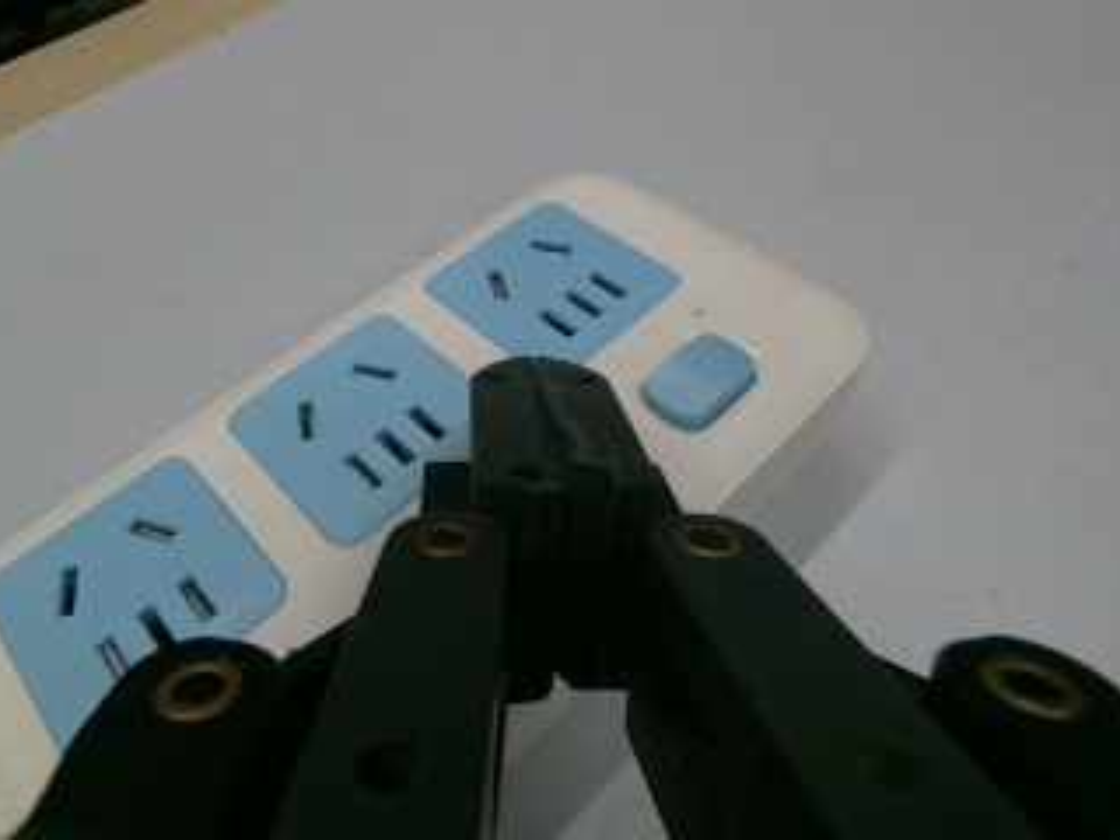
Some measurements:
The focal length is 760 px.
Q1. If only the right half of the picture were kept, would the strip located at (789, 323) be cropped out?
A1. No.

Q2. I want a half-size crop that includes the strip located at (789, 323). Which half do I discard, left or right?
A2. Left.

